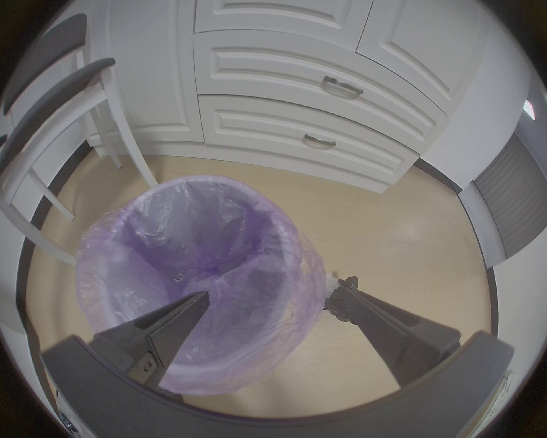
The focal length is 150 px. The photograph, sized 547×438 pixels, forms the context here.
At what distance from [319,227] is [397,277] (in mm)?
345

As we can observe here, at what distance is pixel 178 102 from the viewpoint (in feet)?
1.115

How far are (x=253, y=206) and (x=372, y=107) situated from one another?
441mm

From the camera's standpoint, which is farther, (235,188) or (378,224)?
(378,224)

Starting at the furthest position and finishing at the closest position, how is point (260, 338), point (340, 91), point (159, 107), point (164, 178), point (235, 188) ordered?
point (164, 178)
point (159, 107)
point (340, 91)
point (235, 188)
point (260, 338)

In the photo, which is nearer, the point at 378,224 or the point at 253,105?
the point at 253,105

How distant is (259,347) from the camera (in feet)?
0.330

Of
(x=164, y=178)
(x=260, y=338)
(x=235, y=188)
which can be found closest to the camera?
(x=260, y=338)

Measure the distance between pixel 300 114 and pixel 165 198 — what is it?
40.7 centimetres

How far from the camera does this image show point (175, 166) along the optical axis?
1.692 feet

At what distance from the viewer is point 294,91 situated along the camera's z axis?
314mm

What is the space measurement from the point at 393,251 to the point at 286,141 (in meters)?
0.564

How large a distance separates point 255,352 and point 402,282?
1.887 feet

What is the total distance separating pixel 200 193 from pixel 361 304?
221 millimetres

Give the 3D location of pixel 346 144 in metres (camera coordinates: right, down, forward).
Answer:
(0.242, -0.248, 0.431)

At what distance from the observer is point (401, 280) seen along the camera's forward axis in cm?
40.2

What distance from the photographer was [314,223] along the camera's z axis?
469 mm

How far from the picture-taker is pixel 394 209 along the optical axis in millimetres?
582

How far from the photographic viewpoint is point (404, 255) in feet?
1.500

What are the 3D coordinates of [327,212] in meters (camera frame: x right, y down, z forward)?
(0.191, -0.024, 0.502)

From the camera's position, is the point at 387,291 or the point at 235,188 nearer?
the point at 235,188

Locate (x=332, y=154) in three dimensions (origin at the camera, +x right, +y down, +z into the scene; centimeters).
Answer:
(20.7, -22.8, 47.5)

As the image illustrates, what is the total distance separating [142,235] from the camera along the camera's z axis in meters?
0.169
